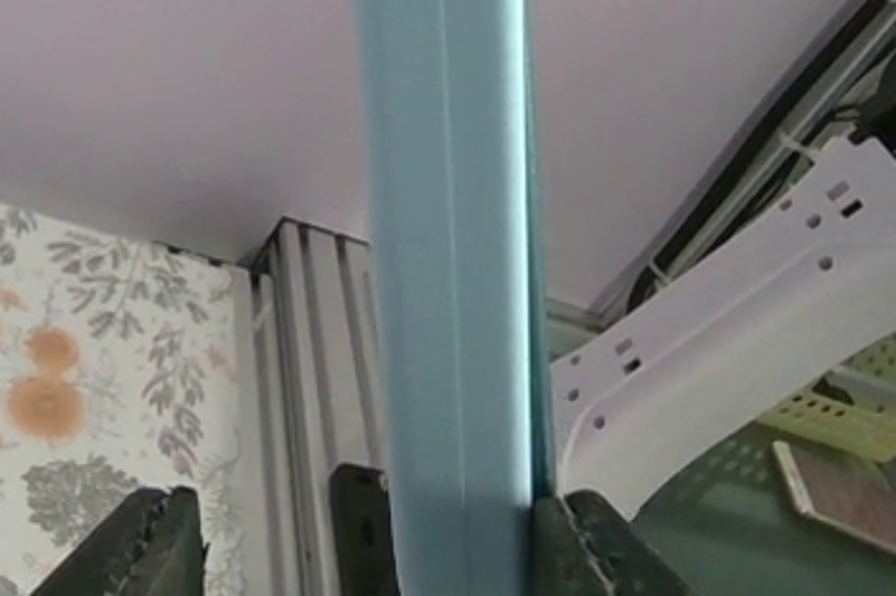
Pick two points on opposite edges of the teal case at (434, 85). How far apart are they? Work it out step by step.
Real size ≈ 1.3 cm
Edges: (365, 88), (527, 82)
Apparent size = √((527 - 365)² + (88 - 82)²) = 162 px
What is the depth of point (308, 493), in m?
0.602
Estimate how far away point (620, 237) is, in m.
0.844
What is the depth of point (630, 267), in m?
0.863
